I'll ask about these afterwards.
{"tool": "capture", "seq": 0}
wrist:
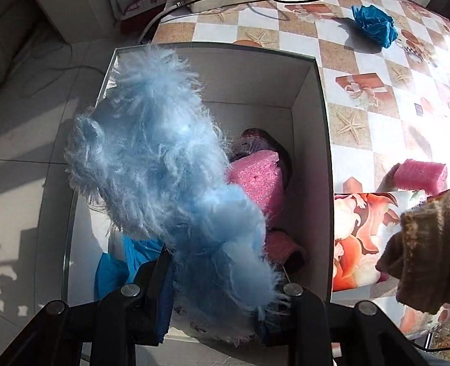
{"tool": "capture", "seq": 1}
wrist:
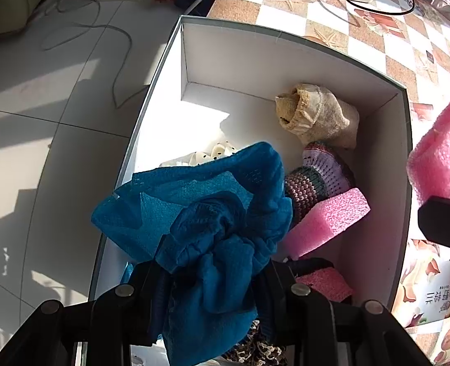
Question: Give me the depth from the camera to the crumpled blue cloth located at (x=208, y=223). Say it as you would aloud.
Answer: nine centimetres

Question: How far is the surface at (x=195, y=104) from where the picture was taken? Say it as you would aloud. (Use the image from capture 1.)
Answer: twenty-five centimetres

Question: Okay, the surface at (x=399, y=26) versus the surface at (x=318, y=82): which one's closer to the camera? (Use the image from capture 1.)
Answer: the surface at (x=318, y=82)

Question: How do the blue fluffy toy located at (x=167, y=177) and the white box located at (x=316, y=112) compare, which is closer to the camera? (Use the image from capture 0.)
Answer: the blue fluffy toy

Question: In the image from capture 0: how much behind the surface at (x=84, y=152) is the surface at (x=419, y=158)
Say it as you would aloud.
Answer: twenty-one centimetres

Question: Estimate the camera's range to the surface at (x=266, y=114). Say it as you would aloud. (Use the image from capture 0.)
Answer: thirty centimetres

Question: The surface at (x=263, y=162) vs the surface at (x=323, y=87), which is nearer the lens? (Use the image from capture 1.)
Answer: the surface at (x=263, y=162)

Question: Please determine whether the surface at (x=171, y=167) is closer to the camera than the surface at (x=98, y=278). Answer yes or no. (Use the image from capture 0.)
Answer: yes

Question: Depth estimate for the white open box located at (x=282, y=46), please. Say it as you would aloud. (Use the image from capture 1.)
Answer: eighteen centimetres

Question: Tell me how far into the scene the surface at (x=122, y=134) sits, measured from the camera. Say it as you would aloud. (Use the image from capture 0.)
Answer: nine centimetres

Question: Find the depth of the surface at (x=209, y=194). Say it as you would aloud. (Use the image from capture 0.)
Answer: nine centimetres

